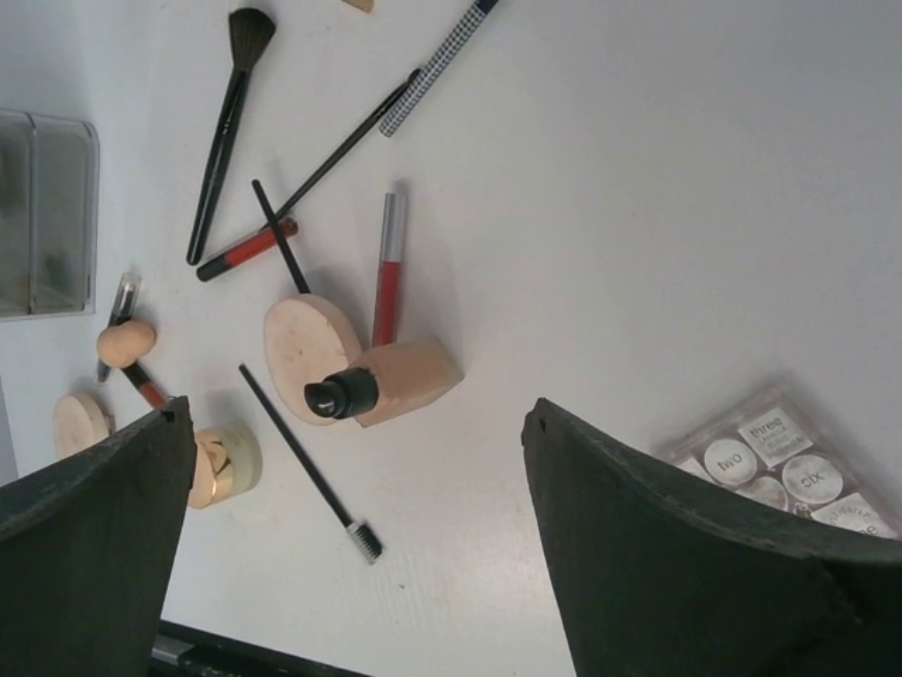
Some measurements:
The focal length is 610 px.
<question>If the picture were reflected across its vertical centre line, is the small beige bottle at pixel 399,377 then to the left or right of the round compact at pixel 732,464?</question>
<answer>right</answer>
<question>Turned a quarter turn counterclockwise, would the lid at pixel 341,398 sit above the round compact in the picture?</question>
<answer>no</answer>
